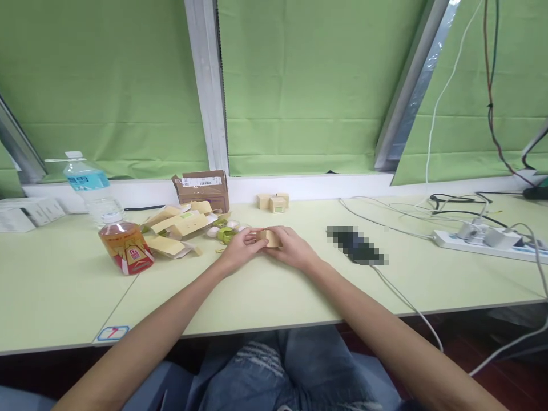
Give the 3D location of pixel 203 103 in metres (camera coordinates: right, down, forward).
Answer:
(-0.257, -0.491, 0.628)

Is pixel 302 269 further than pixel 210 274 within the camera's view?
Yes

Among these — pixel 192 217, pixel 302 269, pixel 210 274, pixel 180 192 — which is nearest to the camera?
pixel 210 274

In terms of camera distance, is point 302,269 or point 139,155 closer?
point 302,269

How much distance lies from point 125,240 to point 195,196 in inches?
11.86

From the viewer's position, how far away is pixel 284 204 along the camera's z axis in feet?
2.383

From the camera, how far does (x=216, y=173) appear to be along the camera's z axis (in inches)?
26.65

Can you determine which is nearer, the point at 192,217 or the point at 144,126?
the point at 192,217

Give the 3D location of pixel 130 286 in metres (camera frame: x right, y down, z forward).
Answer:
(-0.293, 0.221, 0.343)

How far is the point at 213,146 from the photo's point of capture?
71.5 cm

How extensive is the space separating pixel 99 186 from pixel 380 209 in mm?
1003

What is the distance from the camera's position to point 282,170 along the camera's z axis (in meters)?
0.903

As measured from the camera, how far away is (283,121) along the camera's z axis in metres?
0.791

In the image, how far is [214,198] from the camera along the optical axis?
2.031 feet

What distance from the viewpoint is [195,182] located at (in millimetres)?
583

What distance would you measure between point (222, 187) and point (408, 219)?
2.255 ft

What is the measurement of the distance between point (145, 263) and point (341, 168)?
953 millimetres

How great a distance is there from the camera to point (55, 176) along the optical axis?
2.250 ft

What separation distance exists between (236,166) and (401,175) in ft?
2.495

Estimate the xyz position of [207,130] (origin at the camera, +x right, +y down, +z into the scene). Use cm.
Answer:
(-26.0, -38.8, 68.1)

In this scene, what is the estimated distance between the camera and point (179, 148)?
723 millimetres

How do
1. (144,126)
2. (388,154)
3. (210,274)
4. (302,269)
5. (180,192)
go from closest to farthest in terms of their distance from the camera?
(210,274) < (302,269) < (180,192) < (144,126) < (388,154)

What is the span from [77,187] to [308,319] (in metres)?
0.708
